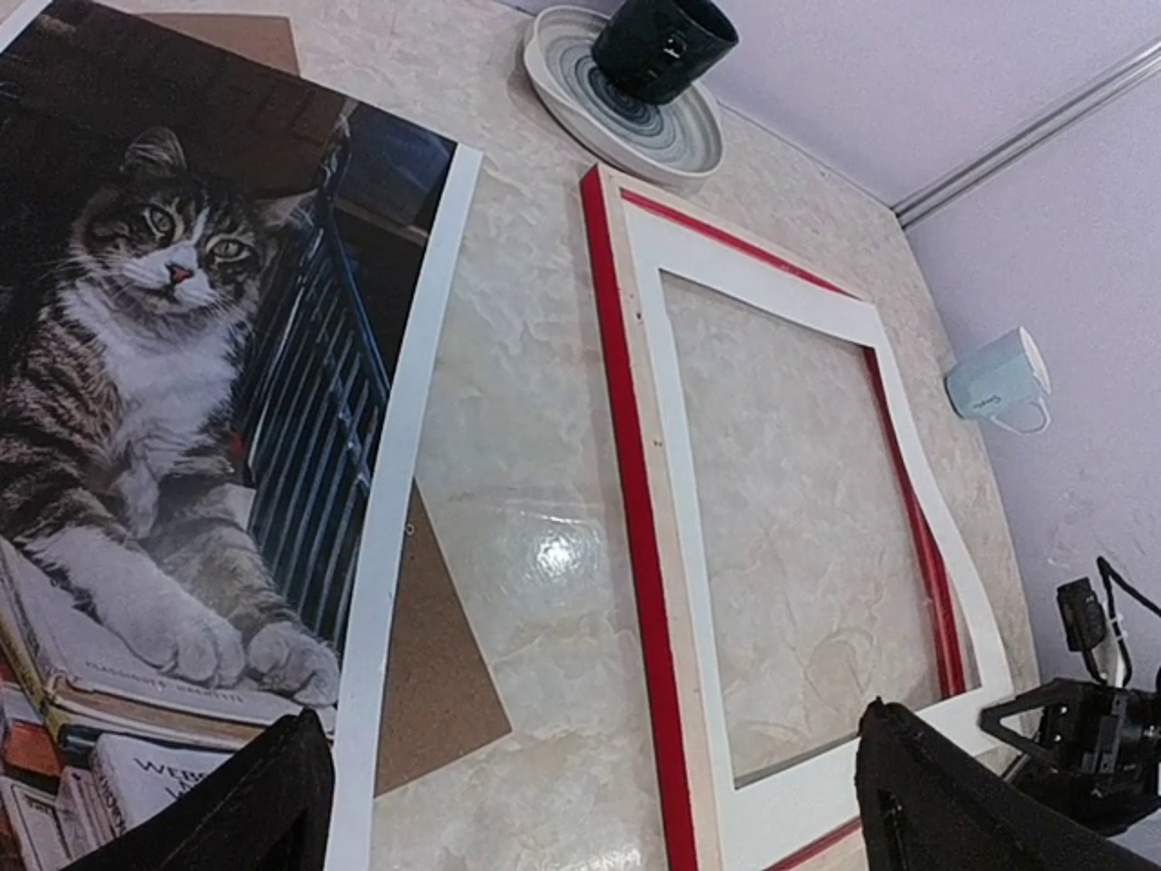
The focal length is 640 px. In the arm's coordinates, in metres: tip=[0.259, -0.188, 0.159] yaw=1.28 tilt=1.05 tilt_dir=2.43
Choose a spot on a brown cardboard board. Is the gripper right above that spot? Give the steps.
Brown cardboard board: at (436, 672)
Going straight down, the gripper lands at: (353, 732)
Offset right in the image ≈ 0.031 m
Offset up in the image ≈ 0.026 m
Image right, in the arm's axes = (cos(yaw), sin(yaw)) = (cos(1.28), sin(1.28)) = (0.287, 0.958)
Image up, in the arm's axes = (-sin(yaw), cos(yaw)) = (-0.958, 0.287)
Move = offset right · image right + offset up · image up = 0.031 · (0.287, 0.958) + 0.026 · (-0.958, 0.287) = (-0.016, 0.037) m
Target = tip + move = (0.259, -0.188) + (-0.016, 0.037) = (0.243, -0.151) m
Distance to move = √((-0.016)² + 0.037²) = 0.040 m
Lined up (within 0.02 m)? 0.040 ≥ 0.02, so no
